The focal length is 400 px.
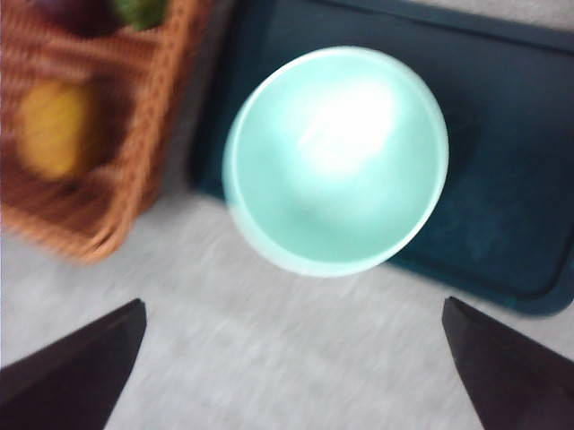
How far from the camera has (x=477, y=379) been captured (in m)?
0.10

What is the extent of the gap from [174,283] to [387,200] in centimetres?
17.7

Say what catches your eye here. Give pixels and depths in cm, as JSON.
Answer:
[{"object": "mint-green bowl", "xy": [336, 161], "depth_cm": 27.4}, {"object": "dark plate", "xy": [502, 179], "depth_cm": 24.7}]

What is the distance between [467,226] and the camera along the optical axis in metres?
0.25

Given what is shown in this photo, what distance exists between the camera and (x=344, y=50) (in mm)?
218

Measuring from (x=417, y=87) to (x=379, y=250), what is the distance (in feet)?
0.28

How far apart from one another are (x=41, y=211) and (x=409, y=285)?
26.0 cm

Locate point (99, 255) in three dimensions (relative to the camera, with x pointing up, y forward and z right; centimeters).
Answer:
(-2.7, 26.1, -12.5)

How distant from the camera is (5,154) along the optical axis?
33.4 cm

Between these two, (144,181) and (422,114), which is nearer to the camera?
(422,114)

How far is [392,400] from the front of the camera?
269 mm

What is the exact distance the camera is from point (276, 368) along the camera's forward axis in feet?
0.95

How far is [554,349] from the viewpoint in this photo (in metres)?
0.24

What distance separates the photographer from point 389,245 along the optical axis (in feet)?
0.70

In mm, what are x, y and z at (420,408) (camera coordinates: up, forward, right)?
(-126, 264, 82)

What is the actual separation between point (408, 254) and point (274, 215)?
9.1 cm

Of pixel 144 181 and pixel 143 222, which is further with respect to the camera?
pixel 143 222
